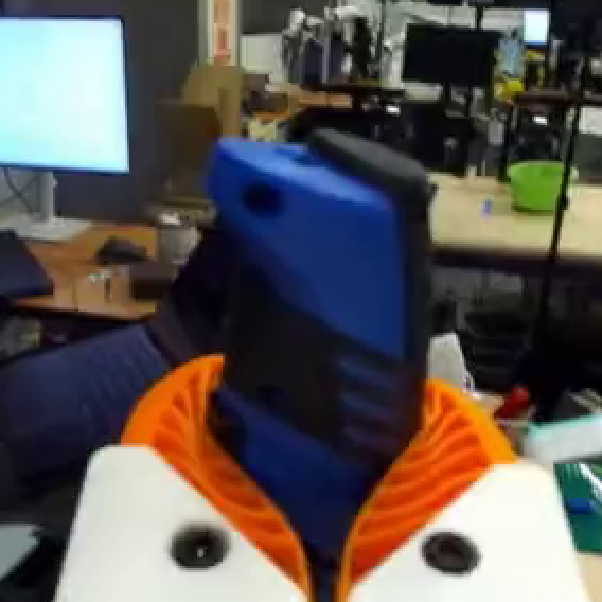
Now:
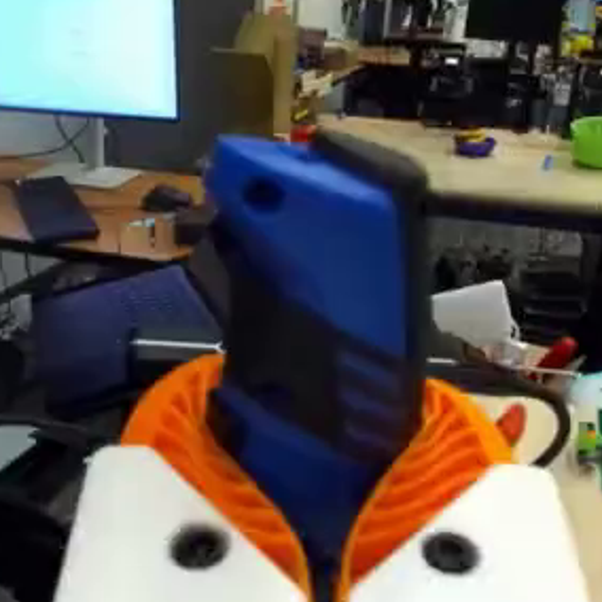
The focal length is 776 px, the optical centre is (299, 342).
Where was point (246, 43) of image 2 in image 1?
[194, 94]
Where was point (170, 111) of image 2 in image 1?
[121, 164]
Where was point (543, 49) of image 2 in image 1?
[477, 92]
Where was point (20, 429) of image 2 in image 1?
[19, 528]
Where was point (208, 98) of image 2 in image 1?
[158, 150]
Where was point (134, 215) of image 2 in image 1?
[88, 268]
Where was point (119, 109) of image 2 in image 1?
[70, 162]
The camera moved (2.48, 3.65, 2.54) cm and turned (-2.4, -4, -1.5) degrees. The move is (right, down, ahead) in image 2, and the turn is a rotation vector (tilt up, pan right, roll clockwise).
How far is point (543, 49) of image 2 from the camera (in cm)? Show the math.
In image 1: (477, 92)
Lens distortion: small
With the camera's turn undone = (477, 92) rotated by (2.4, 4, 1.5) degrees = (545, 56)
Disparity in y = 56 - 49 = 7 px, too small to triangulate
Depth ≈ 478.8 cm
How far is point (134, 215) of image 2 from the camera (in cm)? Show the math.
In image 1: (88, 268)
Lens distortion: small
With the camera's turn undone = (88, 268) rotated by (2.4, 4, 1.5) degrees = (147, 232)
Disparity in y = 232 - 215 = 17 px
Pixels from centre = 232 - 342 = -110 px
Depth = (focal length × move down - pixels from centre × move ahead) / disparity = (776 × 3.65 - (-110) × 2.54) / 17 = (2832.4 - (-279.4)) / 17 = 3111.8 / 17 = 183.0 cm
